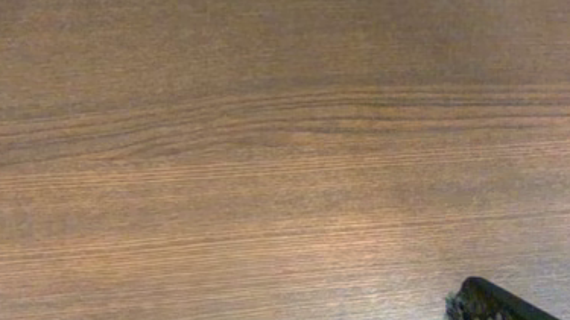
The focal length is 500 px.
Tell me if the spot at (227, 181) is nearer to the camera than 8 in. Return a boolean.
False

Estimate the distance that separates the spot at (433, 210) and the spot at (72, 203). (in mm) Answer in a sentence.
In the real scene, the spot at (433, 210) and the spot at (72, 203) are separated by 256 mm, point to point.

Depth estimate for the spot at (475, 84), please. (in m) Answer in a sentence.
Relative to the camera, the spot at (475, 84) sits at a depth of 0.408 m.

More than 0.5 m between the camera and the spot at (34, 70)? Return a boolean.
False

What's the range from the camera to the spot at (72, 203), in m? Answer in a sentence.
From the viewpoint of this photo, the spot at (72, 203) is 0.319 m away.

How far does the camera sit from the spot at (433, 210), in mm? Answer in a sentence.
The distance from the camera to the spot at (433, 210) is 376 mm.

